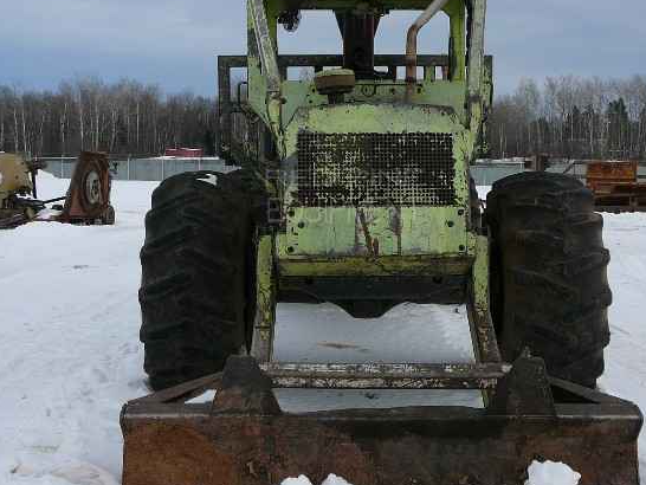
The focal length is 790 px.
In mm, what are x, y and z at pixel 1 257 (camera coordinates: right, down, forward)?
(-5218, 238, 12994)

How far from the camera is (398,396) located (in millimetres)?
5055

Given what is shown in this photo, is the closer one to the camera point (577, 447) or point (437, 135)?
point (577, 447)

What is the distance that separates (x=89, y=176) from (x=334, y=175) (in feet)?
51.4

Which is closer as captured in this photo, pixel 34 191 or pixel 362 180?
pixel 362 180

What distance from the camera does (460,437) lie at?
3317 millimetres

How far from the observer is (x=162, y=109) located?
79.2 m

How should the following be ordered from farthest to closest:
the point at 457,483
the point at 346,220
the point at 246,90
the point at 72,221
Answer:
1. the point at 72,221
2. the point at 246,90
3. the point at 346,220
4. the point at 457,483

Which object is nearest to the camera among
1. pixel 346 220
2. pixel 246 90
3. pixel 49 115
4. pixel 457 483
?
pixel 457 483

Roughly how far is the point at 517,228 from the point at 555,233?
237 millimetres

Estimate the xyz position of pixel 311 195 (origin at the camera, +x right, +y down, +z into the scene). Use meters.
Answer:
(-0.06, -0.25, 4.15)

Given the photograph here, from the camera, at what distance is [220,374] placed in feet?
12.1

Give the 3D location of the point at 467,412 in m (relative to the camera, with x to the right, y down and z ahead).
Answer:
(0.63, 0.73, 3.43)

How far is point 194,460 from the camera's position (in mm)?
3335

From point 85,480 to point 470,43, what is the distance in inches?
124

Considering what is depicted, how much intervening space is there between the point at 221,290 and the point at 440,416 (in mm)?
1704

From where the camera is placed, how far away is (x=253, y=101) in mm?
5068

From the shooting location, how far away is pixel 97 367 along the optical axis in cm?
568

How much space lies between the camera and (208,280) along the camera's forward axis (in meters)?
4.53

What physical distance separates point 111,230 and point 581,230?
14434mm

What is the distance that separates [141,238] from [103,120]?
2325 inches

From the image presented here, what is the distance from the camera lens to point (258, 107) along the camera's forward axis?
4994 millimetres

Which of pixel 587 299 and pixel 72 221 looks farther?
pixel 72 221
